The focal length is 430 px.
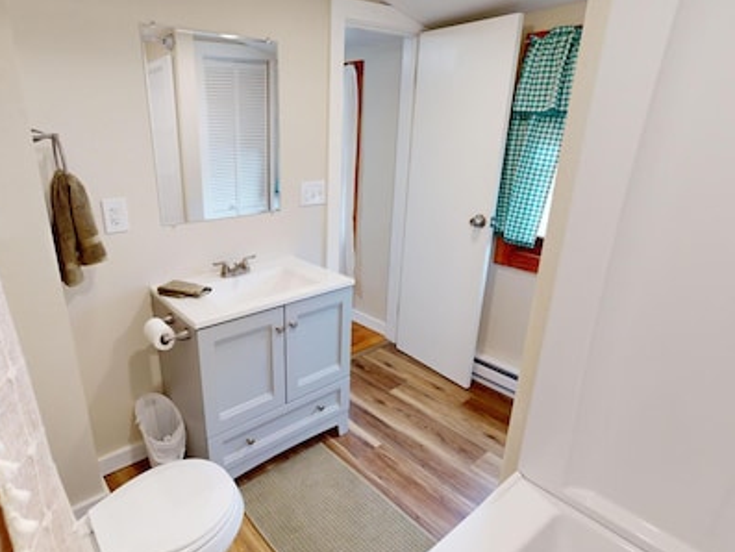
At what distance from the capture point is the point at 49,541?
1.19 feet

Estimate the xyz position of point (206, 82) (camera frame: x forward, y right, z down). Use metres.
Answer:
(1.65, -0.66, -0.78)

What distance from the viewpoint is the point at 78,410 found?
1.33m

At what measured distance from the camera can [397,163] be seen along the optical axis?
2.65 metres

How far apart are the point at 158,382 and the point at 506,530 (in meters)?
1.47

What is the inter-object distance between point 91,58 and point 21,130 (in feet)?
1.57

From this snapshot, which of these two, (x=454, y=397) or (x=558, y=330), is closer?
(x=558, y=330)

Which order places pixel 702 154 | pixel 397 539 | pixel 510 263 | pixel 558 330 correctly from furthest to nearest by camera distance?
pixel 510 263 → pixel 397 539 → pixel 558 330 → pixel 702 154

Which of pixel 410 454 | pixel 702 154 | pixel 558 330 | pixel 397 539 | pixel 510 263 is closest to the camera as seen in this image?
pixel 702 154

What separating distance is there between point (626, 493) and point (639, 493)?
2 cm

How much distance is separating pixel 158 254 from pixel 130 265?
12 cm

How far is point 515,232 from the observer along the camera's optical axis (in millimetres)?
2279

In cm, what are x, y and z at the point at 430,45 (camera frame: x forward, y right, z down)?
(230, 30, -120)

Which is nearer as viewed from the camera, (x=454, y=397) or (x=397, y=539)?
(x=397, y=539)

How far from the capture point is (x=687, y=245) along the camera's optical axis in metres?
0.88

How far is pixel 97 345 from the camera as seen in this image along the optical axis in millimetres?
1565

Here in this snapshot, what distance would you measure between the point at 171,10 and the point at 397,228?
5.54 ft

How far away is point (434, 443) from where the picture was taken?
2.11 m

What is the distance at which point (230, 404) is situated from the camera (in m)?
1.60

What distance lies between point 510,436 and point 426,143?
1.68m

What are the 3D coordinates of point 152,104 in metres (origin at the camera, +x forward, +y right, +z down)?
(1.52, -0.82, -0.65)

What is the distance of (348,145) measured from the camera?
10.0 ft
